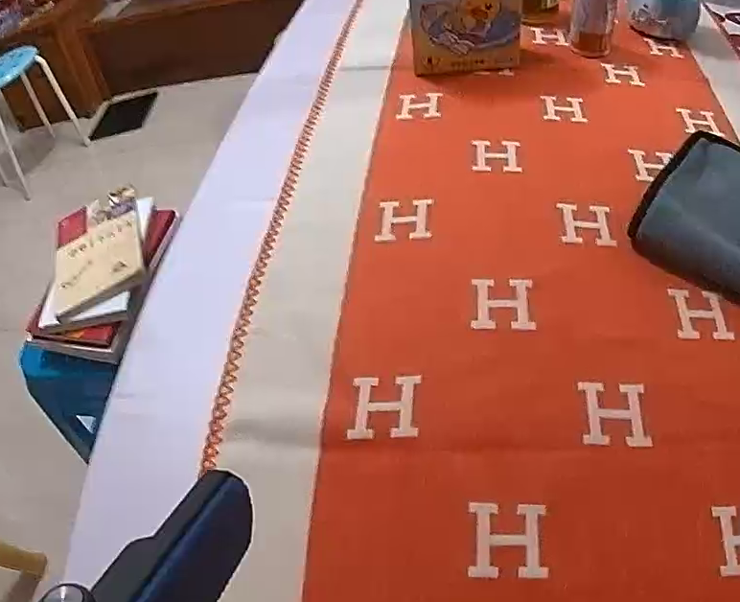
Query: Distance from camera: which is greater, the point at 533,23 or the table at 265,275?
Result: The point at 533,23
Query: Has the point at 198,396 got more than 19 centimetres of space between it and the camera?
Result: Yes
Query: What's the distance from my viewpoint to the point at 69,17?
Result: Around 202 centimetres
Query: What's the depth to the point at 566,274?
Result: Around 43 centimetres
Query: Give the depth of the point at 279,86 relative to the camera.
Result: Around 67 centimetres
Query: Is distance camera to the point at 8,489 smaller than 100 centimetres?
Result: No
